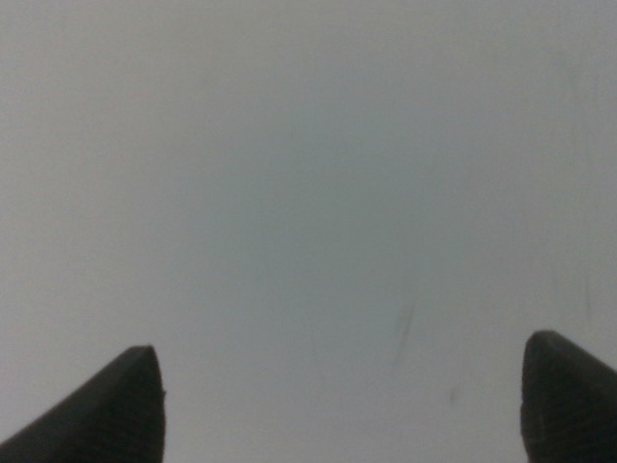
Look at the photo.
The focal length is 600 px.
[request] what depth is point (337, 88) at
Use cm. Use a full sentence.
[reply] Looking through the camera, point (337, 88) is about 31.8 cm away.
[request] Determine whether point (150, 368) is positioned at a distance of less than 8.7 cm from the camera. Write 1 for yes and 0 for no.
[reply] 0
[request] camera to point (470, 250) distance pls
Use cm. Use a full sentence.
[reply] Point (470, 250) is at a depth of 31.6 cm.
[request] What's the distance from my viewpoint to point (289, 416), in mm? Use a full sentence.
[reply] The range from the camera to point (289, 416) is 317 mm.
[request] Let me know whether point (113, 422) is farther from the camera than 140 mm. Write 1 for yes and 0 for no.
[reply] 0
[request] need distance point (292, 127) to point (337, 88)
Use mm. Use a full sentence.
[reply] Taking depth into account, point (292, 127) and point (337, 88) are 31 mm apart.
